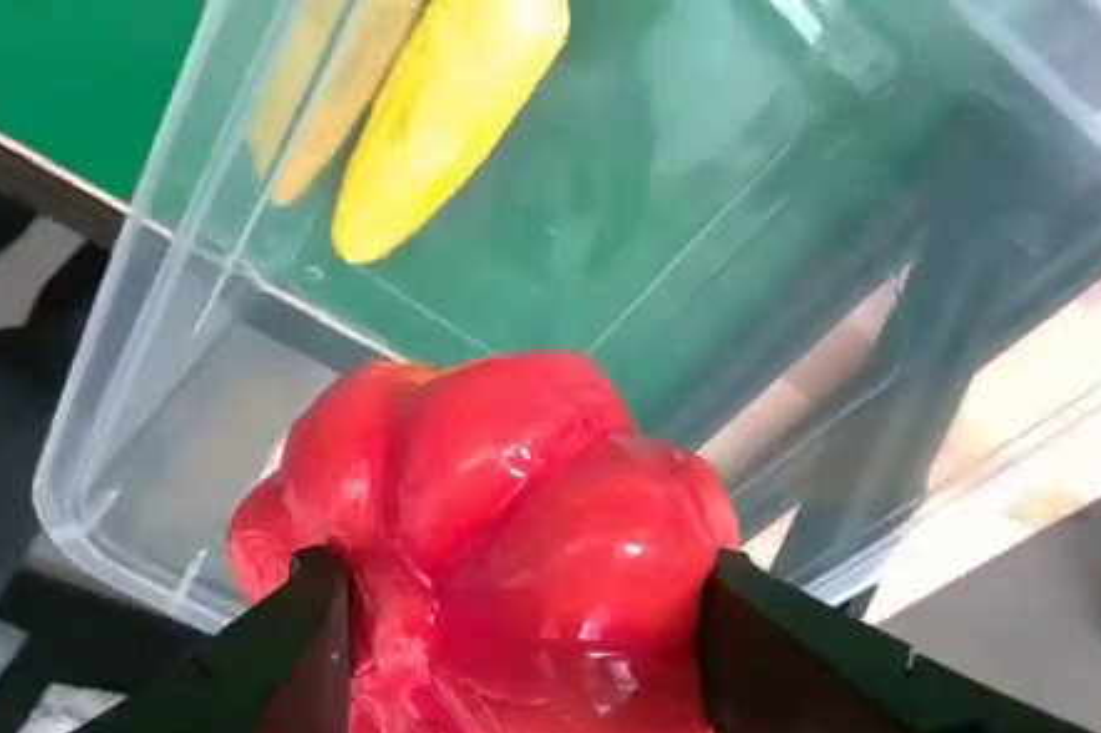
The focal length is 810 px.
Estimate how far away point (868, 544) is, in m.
0.21
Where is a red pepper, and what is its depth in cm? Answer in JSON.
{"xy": [526, 524], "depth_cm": 10.2}
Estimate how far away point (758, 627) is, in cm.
8.5
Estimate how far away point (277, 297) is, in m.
0.35
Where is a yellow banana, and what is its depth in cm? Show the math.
Pixel: (481, 48)
Opposite edges: (385, 83), (488, 152)
Size in the image = sqrt((488 - 385)^2 + (152 - 83)^2) = 124 px
Physical size ≈ 4.1 cm
Distance from the camera = focal length * physical size / size in the image = 810 * 4.1 / 124 = 26.8 cm
